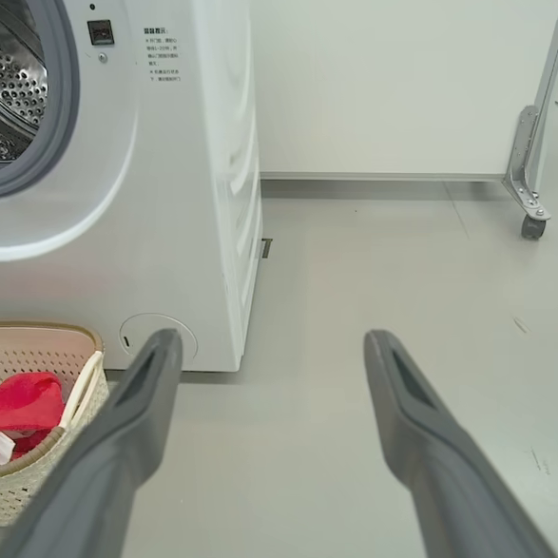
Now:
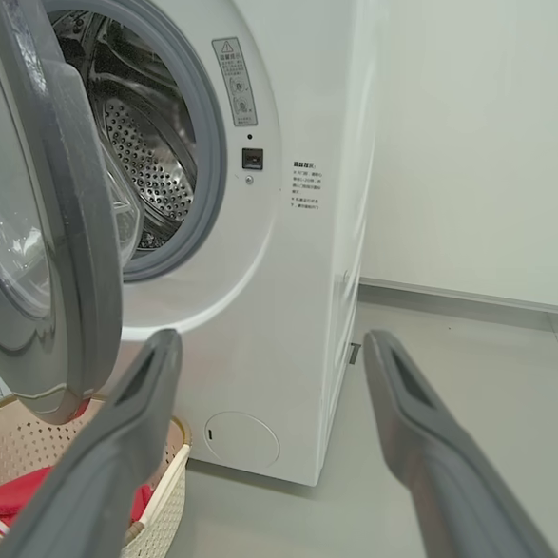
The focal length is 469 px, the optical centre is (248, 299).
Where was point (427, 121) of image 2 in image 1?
out of view
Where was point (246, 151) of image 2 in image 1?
[92, 24]
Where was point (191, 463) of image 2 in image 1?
[110, 373]
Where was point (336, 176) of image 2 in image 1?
[192, 39]
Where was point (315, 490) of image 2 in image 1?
[238, 374]
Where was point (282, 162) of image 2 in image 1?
[132, 30]
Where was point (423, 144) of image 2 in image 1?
[306, 21]
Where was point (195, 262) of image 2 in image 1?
[68, 163]
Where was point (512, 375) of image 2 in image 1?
[415, 244]
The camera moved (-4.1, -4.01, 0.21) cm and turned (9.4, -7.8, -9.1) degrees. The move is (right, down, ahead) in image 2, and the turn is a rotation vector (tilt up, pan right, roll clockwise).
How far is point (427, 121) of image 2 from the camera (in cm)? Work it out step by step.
Match in image 1: out of view, so can't triangulate
Depth ≈ 87.7 cm
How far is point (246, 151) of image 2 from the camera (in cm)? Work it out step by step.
Match in image 1: (92, 24)
Lens distortion: small
Corrected for the turn = (92, 24) rotated by (-9.4, 7.8, 9.1) degrees = (204, 111)
Disparity in x = 204 − 246 = -42 px
Pixels from centre = 204 − 248 = -44 px
Depth = (focal length × move right − pixels from centre × move ahead) ÷ disparity = (469 × (-4.1) − (-44) × 0.21) ÷ (-42) = (-1922.9 − (-9.24)) ÷ (-42) = -1913.66 ÷ (-42) = 45.6 cm
